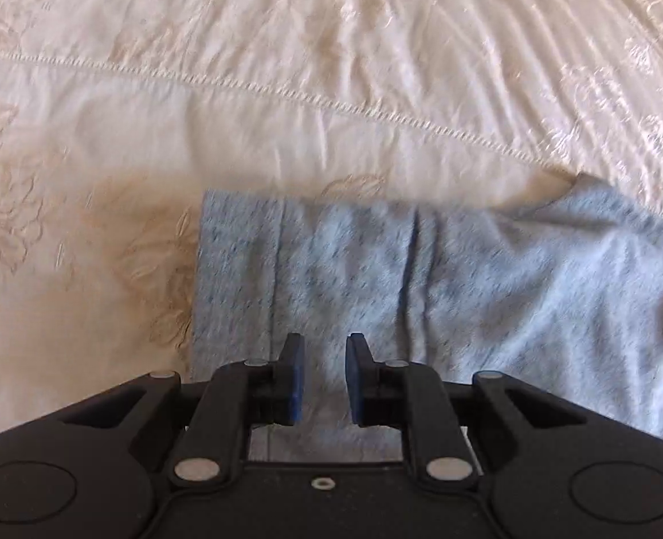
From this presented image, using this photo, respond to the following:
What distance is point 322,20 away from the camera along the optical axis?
0.28 meters

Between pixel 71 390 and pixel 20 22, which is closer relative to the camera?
pixel 71 390

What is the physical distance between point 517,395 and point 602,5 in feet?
1.77

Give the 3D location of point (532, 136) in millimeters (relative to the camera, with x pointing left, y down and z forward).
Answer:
(-153, -100, 288)

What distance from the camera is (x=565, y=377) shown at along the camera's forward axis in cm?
24.1

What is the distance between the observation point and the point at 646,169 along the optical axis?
0.31 meters

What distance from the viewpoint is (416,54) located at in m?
0.29

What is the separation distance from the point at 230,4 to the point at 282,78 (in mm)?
85

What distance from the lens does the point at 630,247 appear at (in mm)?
264

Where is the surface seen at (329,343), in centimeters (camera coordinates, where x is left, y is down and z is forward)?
(0.1, 3.8, 21.4)

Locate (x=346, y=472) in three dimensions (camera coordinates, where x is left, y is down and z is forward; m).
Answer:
(-0.002, 0.032, 0.062)

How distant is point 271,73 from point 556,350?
0.26 m

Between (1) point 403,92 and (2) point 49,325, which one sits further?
(1) point 403,92

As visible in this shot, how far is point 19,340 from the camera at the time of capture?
189 millimetres

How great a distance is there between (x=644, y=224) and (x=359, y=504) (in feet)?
1.11

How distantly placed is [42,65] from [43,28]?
43 millimetres

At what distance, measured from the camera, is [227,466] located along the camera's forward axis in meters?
0.06

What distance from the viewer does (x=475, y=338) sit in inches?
9.25

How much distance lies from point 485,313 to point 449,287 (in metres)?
0.03

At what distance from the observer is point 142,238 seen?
0.22m

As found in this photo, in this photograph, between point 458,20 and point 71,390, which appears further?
point 458,20
